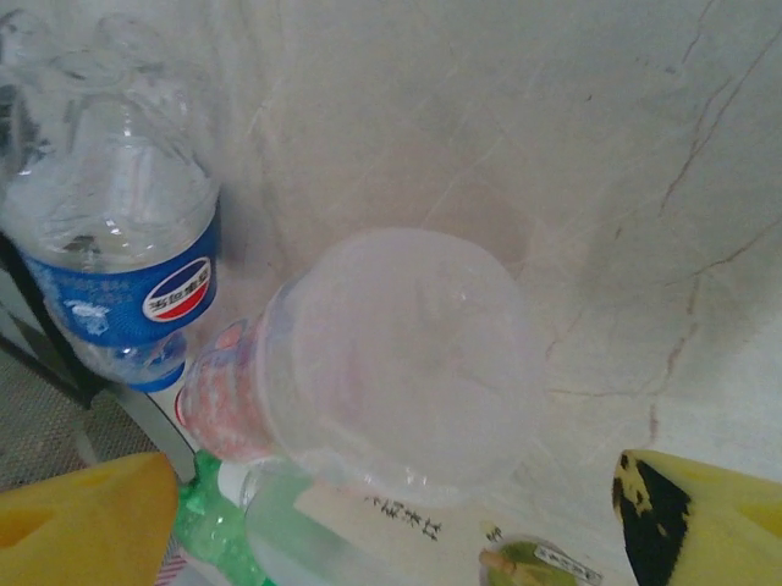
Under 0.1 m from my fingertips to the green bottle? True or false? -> false
